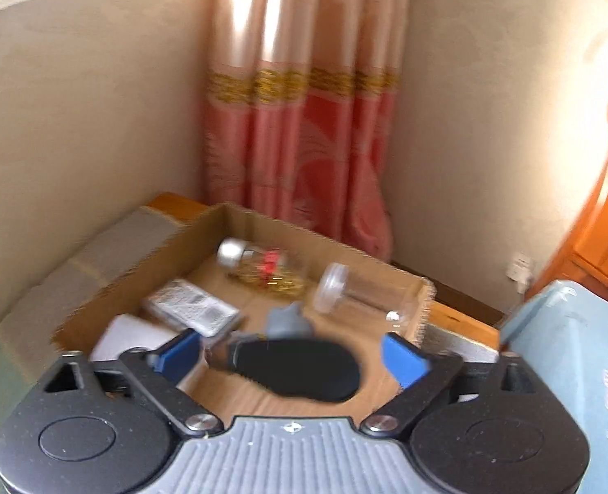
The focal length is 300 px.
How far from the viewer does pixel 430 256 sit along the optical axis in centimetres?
106.3

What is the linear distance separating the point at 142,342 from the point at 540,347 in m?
0.884

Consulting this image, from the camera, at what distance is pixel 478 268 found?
993mm

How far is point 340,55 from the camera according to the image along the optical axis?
0.479 m

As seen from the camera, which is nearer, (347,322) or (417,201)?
(347,322)

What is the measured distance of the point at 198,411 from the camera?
58 mm

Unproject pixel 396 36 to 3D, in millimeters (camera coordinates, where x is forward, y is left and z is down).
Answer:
(610, -238, -537)

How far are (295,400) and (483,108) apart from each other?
0.904 meters

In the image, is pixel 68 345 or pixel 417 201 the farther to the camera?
pixel 417 201

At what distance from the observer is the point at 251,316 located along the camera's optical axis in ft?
0.981

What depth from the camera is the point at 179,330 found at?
263 mm

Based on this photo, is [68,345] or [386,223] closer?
[68,345]

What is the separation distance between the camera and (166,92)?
39.5 centimetres

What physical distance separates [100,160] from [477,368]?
45.6cm

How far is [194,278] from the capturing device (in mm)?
323

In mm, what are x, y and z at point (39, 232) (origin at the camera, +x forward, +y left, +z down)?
(282, 340, -25)

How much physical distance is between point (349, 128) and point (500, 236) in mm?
693
